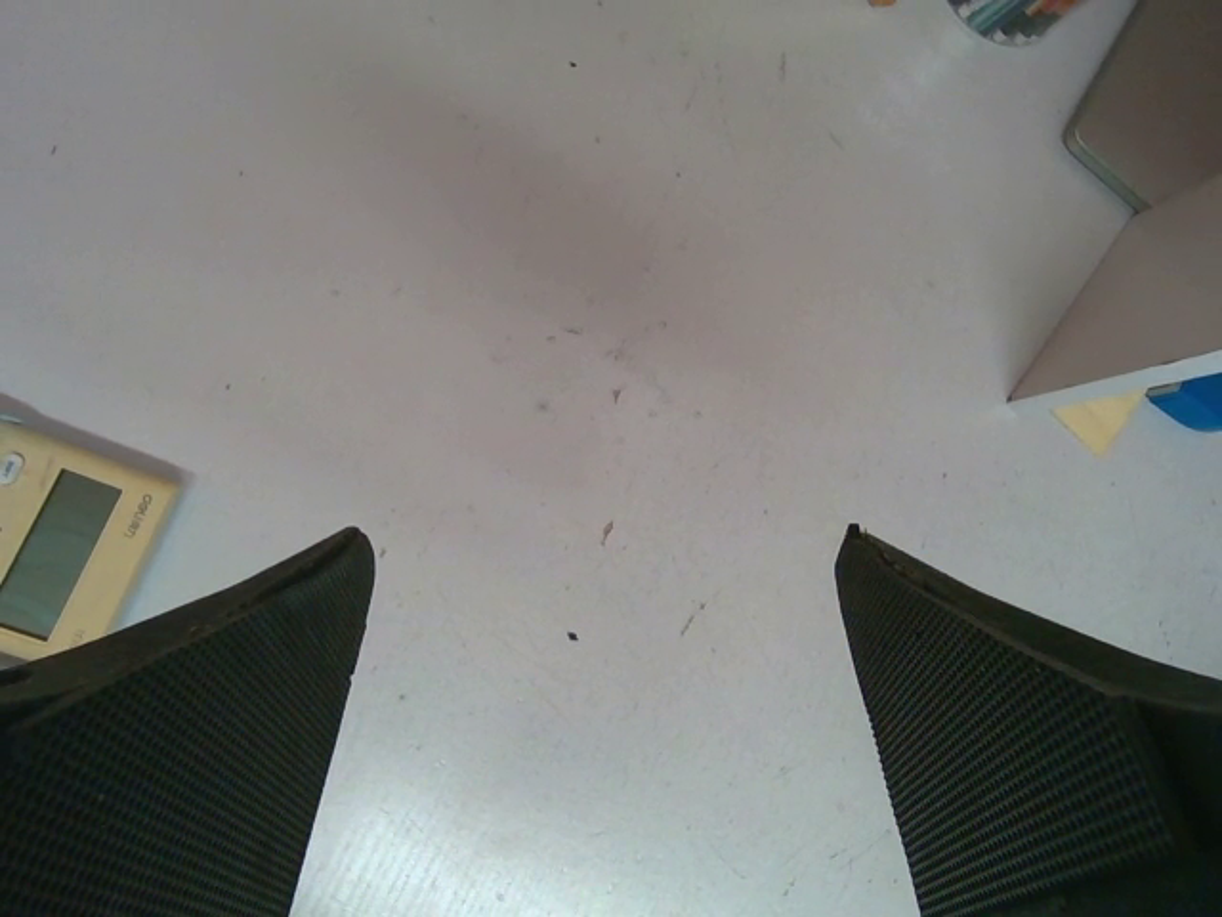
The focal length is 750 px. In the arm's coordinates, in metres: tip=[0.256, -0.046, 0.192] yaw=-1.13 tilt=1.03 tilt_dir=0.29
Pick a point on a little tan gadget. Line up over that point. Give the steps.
Little tan gadget: pixel (58, 526)
Where the gripper would land: (502, 552)
Offset right in the image: about -0.167 m
Offset up in the image: about 0.008 m
Image right, in the arm's axes = (cos(yaw), sin(yaw)) = (cos(-1.13), sin(-1.13)) = (0.427, -0.904)
Image up, in the arm's axes = (-sin(yaw), cos(yaw)) = (0.904, 0.427)
Move = offset right * image right + offset up * image up = -0.167 * (0.427, -0.904) + 0.008 * (0.904, 0.427) = (-0.064, 0.154) m
New position = tip + move = (0.256, -0.046) + (-0.064, 0.154) = (0.192, 0.108) m
Distance to move = sqrt((-0.064)^2 + 0.154^2) = 0.167 m
Already lined up (within 0.02 m)? 0.167 >= 0.02, so no
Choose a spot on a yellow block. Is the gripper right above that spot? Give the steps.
Yellow block: pixel (1093, 425)
Where the gripper would land: (502, 552)
Offset right in the image: about 0.316 m
Offset up in the image: about 0.070 m
Image right, in the arm's axes = (cos(yaw), sin(yaw)) = (cos(-1.13), sin(-1.13)) = (0.427, -0.904)
Image up, in the arm's axes = (-sin(yaw), cos(yaw)) = (0.904, 0.427)
Move = offset right * image right + offset up * image up = 0.316 * (0.427, -0.904) + 0.070 * (0.904, 0.427) = (0.198, -0.256) m
New position = tip + move = (0.256, -0.046) + (0.198, -0.256) = (0.454, -0.302) m
Distance to move = sqrt(0.198^2 + (-0.256)^2) = 0.324 m
Lined up (within 0.02 m)? 0.324 >= 0.02, so no
